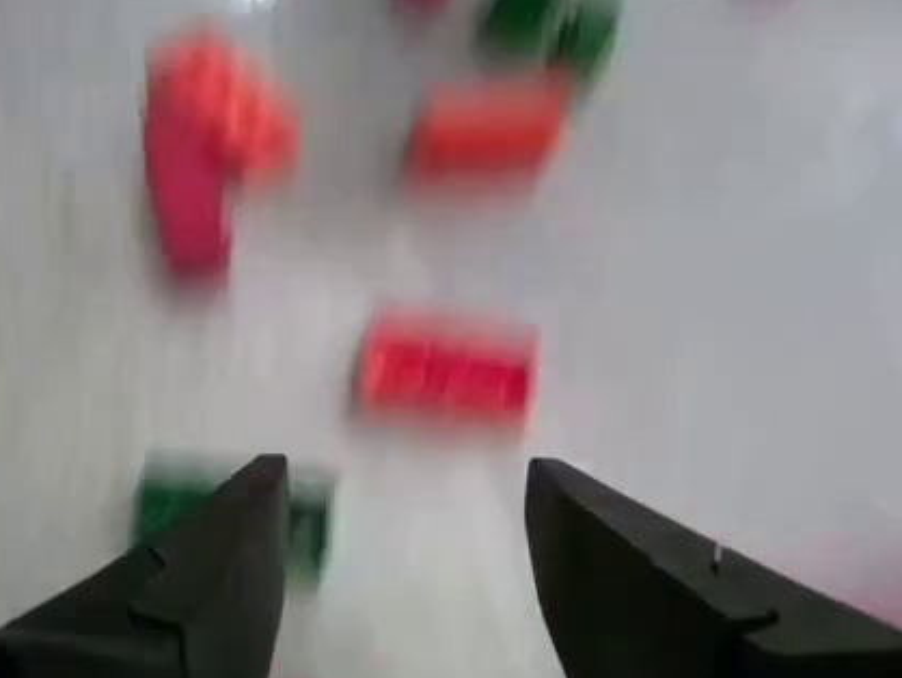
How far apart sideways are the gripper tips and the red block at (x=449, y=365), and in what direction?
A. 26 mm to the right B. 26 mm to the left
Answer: A
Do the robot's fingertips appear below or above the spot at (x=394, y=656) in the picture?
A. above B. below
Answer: A
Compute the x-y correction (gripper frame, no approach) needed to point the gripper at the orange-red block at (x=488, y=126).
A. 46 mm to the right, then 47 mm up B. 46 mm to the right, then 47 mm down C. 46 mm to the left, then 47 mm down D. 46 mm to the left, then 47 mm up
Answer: A
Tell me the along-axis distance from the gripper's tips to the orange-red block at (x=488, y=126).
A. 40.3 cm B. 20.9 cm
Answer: B
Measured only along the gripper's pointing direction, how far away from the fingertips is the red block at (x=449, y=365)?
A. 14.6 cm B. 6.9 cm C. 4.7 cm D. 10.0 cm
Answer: A
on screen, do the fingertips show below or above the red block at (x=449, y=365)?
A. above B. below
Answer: B
